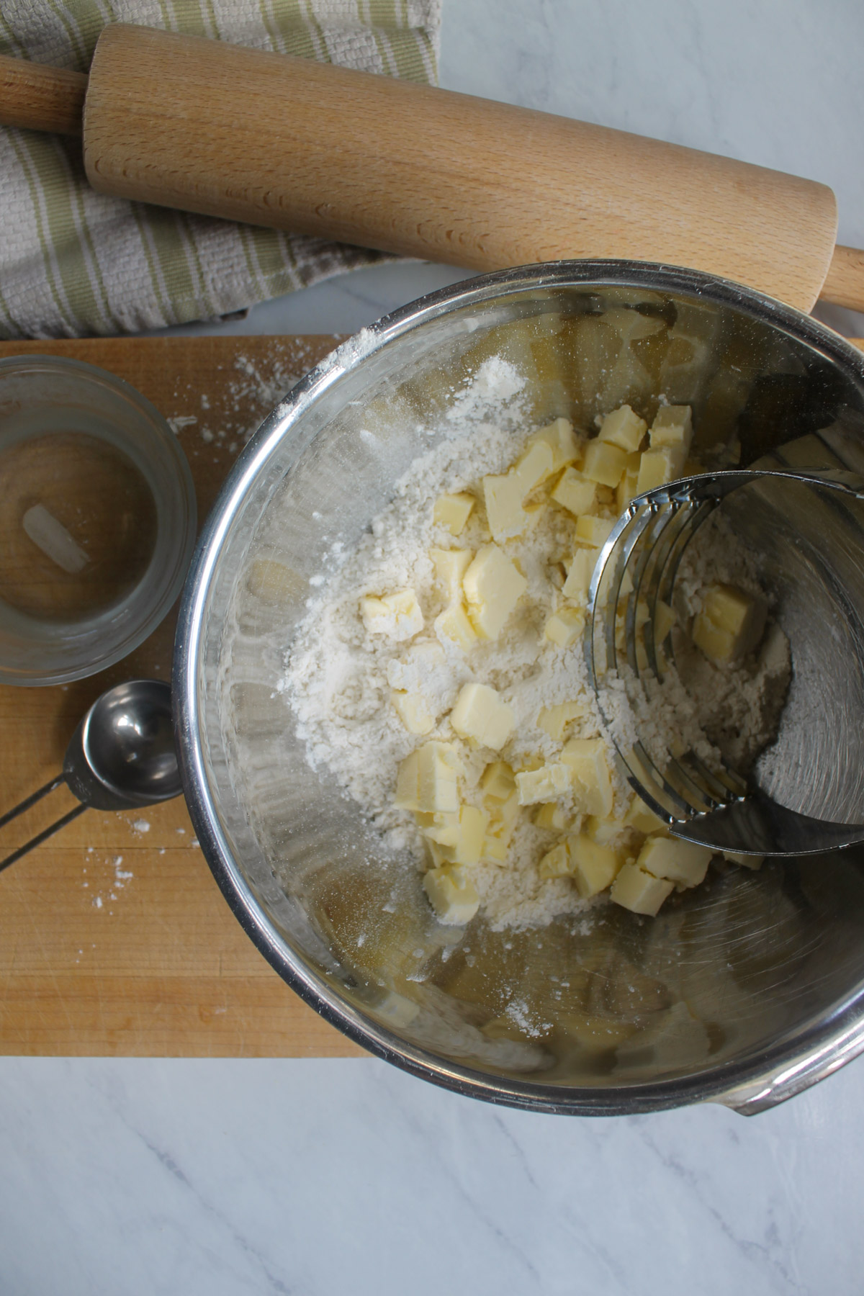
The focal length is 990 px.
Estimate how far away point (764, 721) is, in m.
0.30
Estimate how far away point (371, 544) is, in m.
0.31
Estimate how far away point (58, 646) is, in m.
0.33
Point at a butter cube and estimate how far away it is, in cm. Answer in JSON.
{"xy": [491, 590], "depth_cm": 29.6}
